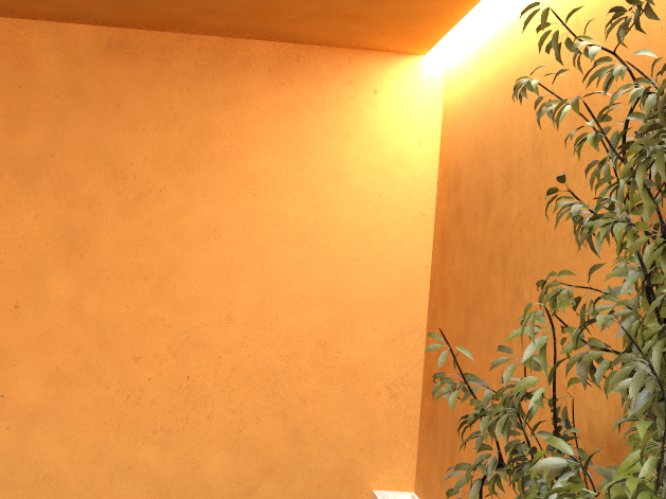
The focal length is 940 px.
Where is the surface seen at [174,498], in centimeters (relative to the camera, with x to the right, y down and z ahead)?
(-93, 146, 545)

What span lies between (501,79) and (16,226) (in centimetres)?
284

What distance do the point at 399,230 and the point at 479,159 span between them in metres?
1.00

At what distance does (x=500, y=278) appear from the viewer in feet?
13.8

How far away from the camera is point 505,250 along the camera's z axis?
4.16 metres

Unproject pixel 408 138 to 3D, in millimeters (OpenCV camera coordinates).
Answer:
(444, -659, 5612)

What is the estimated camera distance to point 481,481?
276 centimetres

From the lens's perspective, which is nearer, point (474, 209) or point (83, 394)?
point (474, 209)

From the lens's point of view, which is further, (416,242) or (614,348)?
(416,242)

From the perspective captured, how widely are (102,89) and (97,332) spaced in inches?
55.4

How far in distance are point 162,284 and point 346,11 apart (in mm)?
1891

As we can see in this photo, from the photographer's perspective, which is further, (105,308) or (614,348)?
(105,308)

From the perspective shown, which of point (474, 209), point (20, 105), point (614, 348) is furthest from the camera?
point (20, 105)

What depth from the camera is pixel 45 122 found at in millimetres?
5373

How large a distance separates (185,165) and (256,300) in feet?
2.92

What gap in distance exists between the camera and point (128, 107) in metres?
5.43

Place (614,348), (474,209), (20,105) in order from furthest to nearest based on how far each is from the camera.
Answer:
(20,105)
(474,209)
(614,348)

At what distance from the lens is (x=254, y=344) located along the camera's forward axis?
18.1 ft

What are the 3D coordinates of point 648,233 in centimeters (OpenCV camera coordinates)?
(74, -4, 224)

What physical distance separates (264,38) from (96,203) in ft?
4.48

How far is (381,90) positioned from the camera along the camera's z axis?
18.4 ft

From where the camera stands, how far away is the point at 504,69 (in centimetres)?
440

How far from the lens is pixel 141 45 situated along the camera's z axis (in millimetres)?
5437
